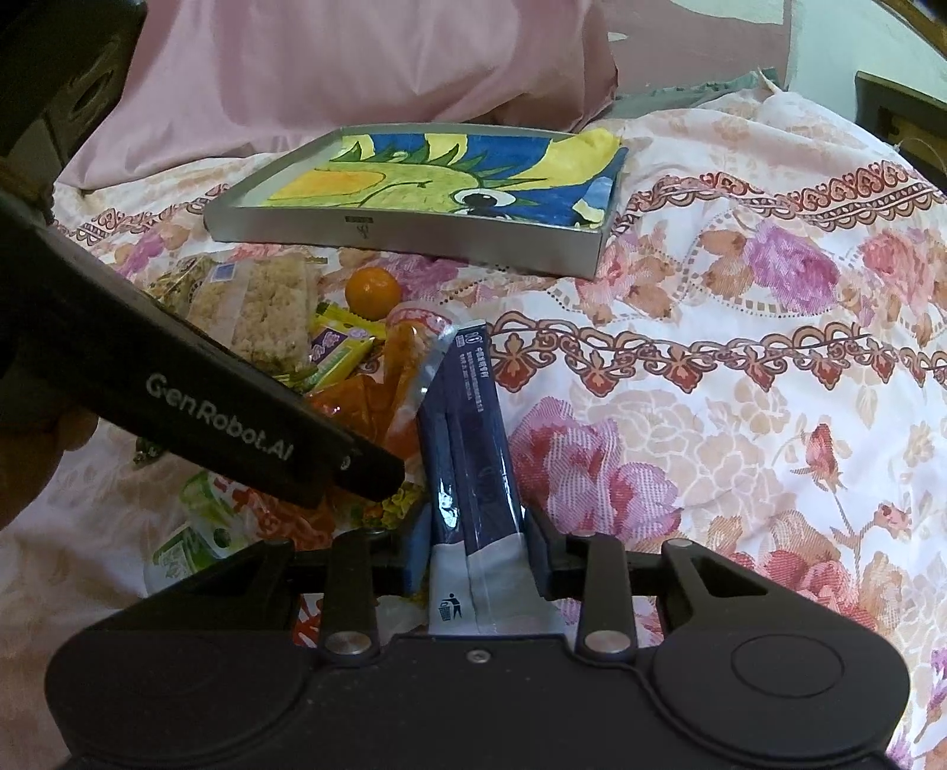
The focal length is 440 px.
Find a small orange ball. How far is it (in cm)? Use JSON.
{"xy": [373, 292], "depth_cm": 24.8}
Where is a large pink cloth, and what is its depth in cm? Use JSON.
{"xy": [225, 76], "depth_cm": 47.7}
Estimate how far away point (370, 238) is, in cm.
29.4
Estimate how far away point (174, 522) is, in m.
0.161
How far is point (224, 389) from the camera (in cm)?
7.2
